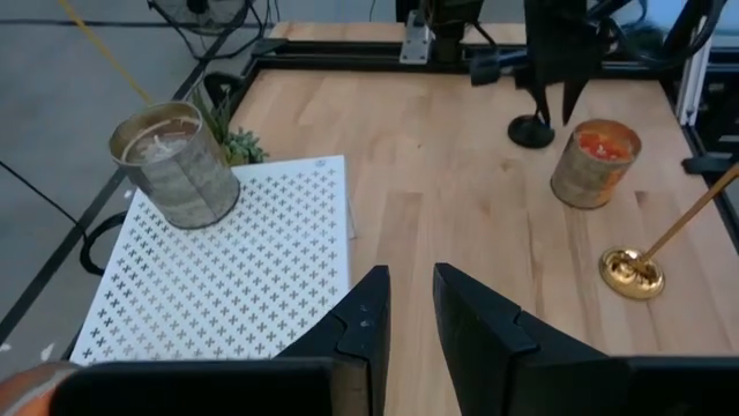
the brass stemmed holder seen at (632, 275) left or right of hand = right
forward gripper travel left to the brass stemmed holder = 0.275 metres
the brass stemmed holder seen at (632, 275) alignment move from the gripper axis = 0.284 metres right, 0.157 metres down
